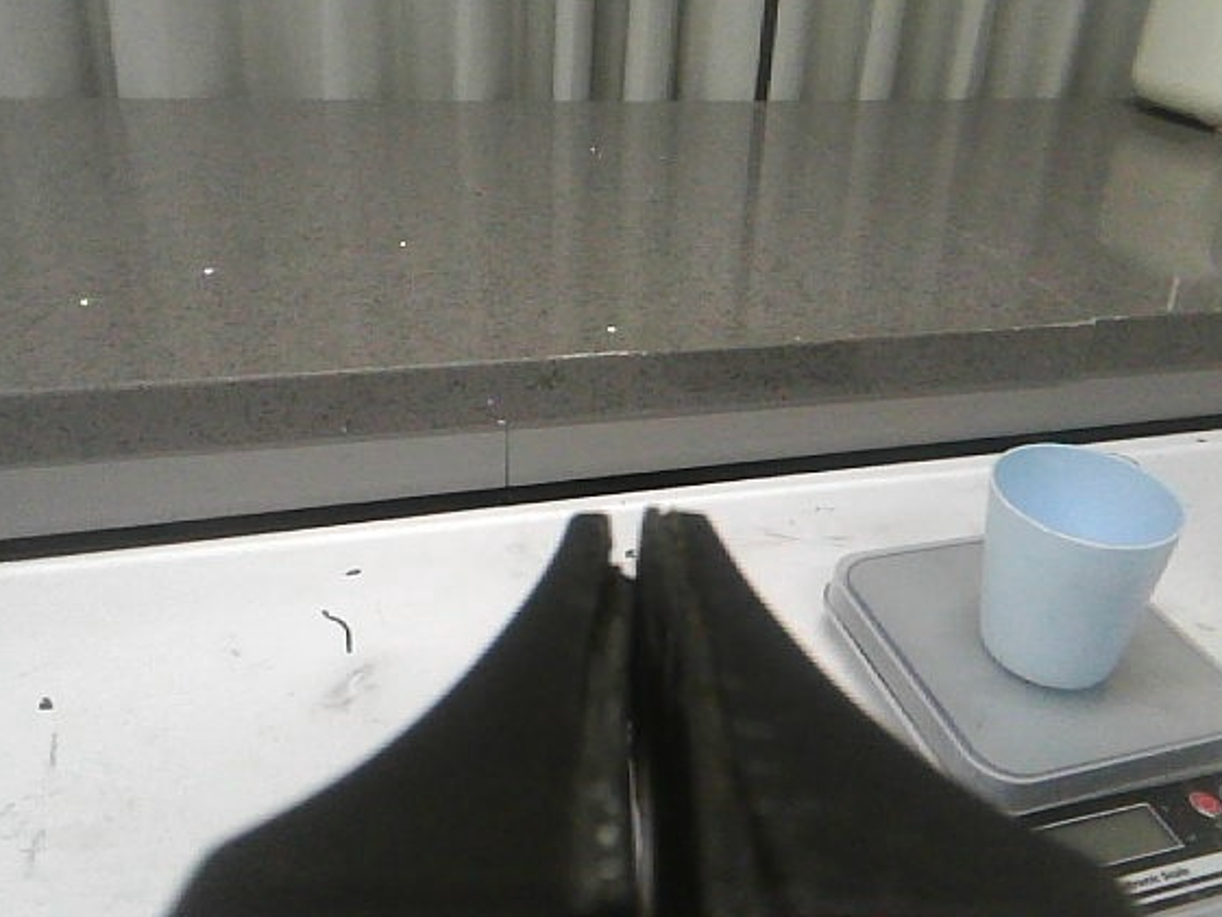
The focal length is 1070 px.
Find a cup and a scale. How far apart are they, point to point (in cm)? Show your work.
Cup: pixel (1051, 634), depth ≈ 44.1 cm
Scale: pixel (1149, 769), depth ≈ 43.2 cm
Gap in the image plane ≈ 6.2 cm
Depth gap = 44.1 − 43.2 = 0.9 cm
Straight-line distance = √(gap in the image plane² + depth gap²) = √(6.2² + 0.9²) = 6.3 cm
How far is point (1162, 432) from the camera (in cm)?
75.3
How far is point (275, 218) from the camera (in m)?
0.782
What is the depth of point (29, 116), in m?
1.012
